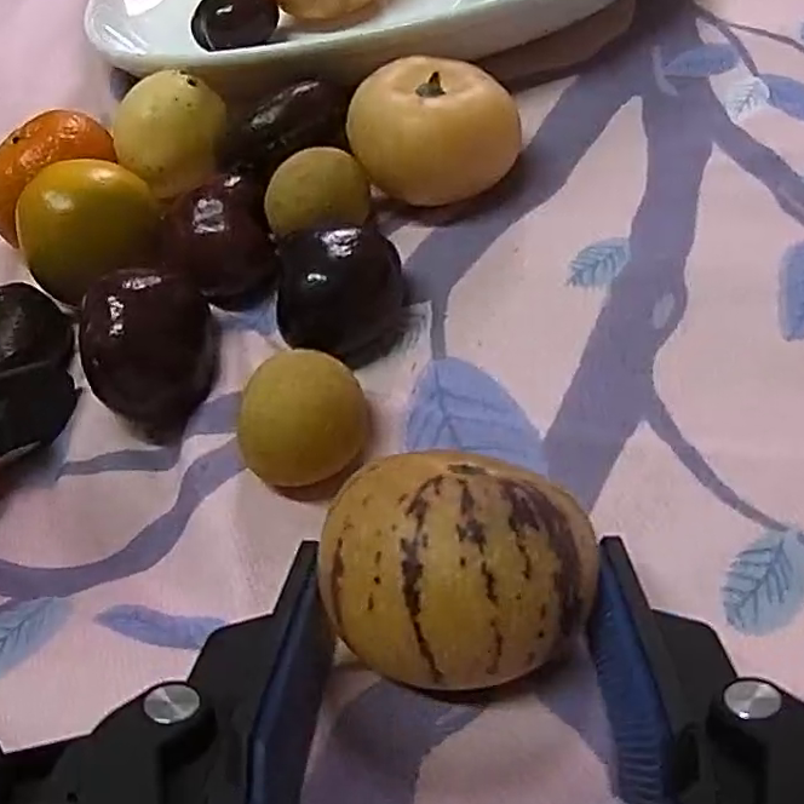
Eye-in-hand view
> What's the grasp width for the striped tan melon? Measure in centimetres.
4.0 centimetres wide.
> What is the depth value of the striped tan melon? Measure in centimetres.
The camera is 9.6 centimetres from the striped tan melon.
